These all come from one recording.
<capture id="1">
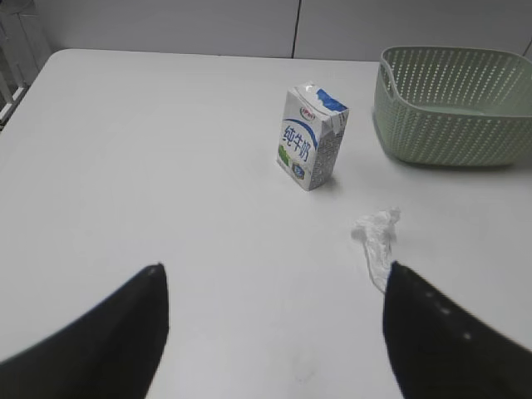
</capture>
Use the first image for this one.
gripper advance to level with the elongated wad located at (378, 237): 0.294 m
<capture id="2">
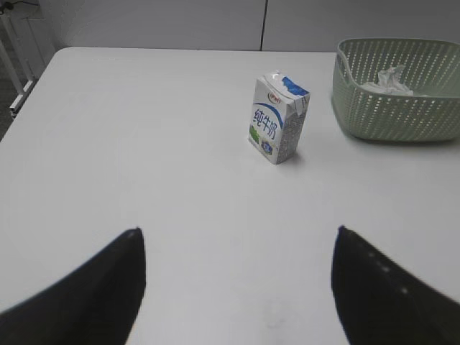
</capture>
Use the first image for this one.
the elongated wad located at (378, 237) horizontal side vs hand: Right
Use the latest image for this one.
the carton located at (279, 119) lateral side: Right
